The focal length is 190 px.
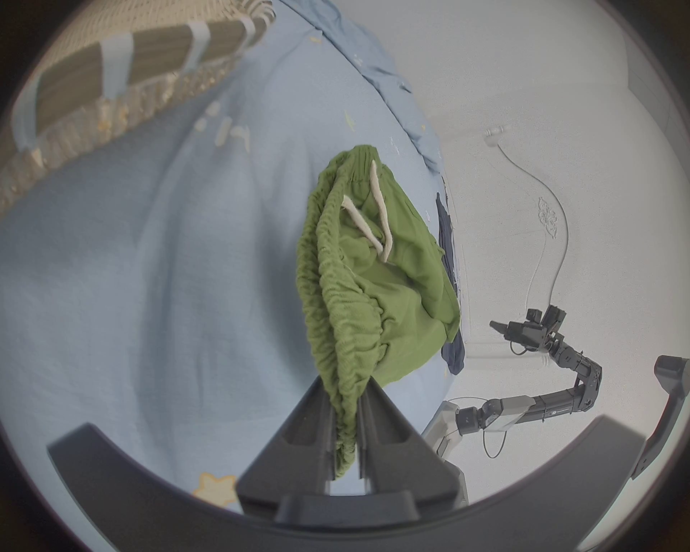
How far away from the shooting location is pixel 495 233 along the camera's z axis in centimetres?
81.4

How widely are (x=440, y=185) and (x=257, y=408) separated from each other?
45.45 inches

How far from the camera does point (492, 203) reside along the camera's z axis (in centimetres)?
83.6

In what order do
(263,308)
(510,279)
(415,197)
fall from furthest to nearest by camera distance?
(510,279) > (415,197) > (263,308)

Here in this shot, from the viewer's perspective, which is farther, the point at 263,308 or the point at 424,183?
the point at 424,183

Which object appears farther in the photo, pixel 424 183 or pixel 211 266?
pixel 424 183

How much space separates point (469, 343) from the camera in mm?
818

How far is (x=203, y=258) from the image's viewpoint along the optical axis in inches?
3.56

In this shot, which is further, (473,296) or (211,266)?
(473,296)

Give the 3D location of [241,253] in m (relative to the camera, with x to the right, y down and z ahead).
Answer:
(-0.066, -0.015, 0.110)

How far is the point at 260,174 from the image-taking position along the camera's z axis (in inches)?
4.83

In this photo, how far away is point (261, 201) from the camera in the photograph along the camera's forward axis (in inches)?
4.85

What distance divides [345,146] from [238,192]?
7.07 inches

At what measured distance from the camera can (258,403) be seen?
0.10 meters

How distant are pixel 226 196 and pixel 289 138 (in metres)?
0.09

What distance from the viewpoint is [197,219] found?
0.288 ft

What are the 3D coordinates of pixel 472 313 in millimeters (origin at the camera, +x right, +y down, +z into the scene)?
(659, 191, 836)

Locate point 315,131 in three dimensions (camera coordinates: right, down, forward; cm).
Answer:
(-3.3, -16.5, 17.8)

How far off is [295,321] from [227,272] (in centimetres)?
6.0

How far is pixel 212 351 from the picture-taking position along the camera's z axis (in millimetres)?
88

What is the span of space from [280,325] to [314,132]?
0.20m

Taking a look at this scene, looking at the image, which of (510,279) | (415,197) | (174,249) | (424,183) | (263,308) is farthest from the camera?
(510,279)

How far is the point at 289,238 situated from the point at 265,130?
9.9 centimetres
